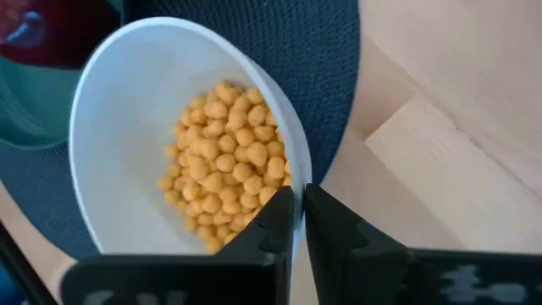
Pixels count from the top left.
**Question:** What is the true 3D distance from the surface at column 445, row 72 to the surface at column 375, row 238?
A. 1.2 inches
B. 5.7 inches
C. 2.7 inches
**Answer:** B

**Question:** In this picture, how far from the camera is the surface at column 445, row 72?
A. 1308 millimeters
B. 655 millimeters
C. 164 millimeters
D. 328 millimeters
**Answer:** C

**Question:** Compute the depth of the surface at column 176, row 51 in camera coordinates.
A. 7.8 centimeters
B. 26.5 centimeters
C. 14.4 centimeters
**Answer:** C

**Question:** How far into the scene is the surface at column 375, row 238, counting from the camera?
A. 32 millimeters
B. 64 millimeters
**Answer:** B

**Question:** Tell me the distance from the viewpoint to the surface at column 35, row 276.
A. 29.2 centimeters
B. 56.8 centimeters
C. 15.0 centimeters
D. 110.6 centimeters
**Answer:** A

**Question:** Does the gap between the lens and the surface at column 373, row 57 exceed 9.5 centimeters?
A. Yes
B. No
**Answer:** A

